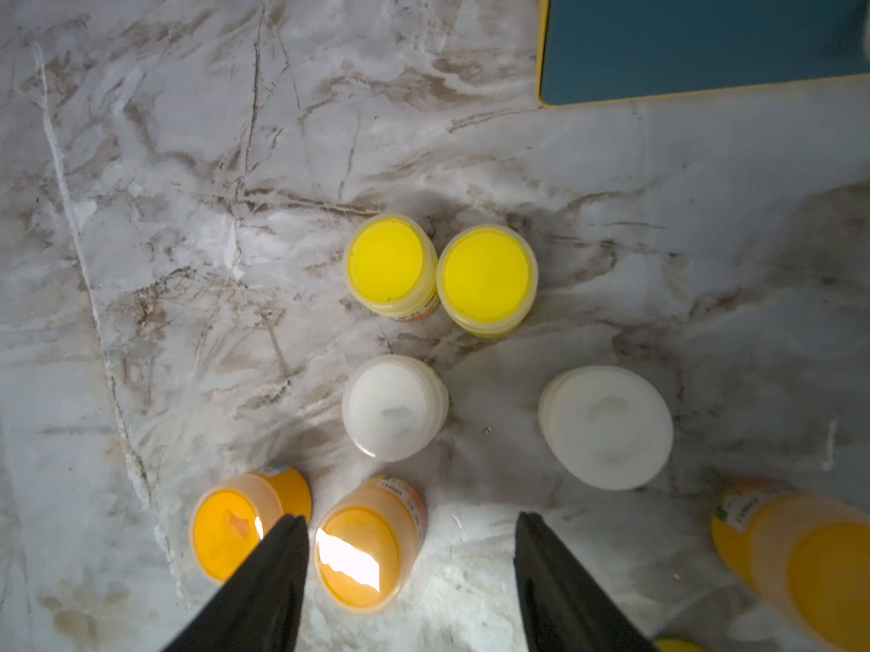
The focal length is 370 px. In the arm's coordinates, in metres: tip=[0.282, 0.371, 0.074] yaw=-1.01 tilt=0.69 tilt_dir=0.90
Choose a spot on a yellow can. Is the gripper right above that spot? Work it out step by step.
Yellow can: pixel (246, 503)
Spot straight below the gripper: (450, 483)
Error right in the image ≈ -0.068 m
Error up in the image ≈ -0.003 m
Image right, in the arm's axes = (cos(yaw), sin(yaw)) = (cos(-1.01), sin(-1.01)) = (0.532, -0.847)
Image up, in the arm's axes = (-sin(yaw), cos(yaw)) = (0.847, 0.532)
Move = error right · image right + error up · image up = -0.068 · (0.532, -0.847) + (-0.003) · (0.847, 0.532) = (-0.039, 0.056) m
New position = tip + move = (0.282, 0.371) + (-0.039, 0.056) = (0.243, 0.427) m
Distance to move = √((-0.039)² + 0.056²) = 0.068 m
Lined up (within 0.02 m)? 0.068 ≥ 0.02, so no
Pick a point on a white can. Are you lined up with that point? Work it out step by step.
White can: pixel (605, 422)
Spot straight below the gripper: (450, 483)
Error right in the image ≈ 0.051 m
Error up in the image ≈ 0.026 m
Image right, in the arm's axes = (cos(yaw), sin(yaw)) = (cos(-1.01), sin(-1.01)) = (0.532, -0.847)
Image up, in the arm's axes = (-sin(yaw), cos(yaw)) = (0.847, 0.532)
Move = error right · image right + error up · image up = 0.051 · (0.532, -0.847) + 0.026 · (0.847, 0.532) = (0.049, -0.029) m
New position = tip + move = (0.282, 0.371) + (0.049, -0.029) = (0.331, 0.342) m
Distance to move = √(0.049² + (-0.029)²) = 0.057 m
Lined up (within 0.02 m)? 0.057 ≥ 0.02, so no
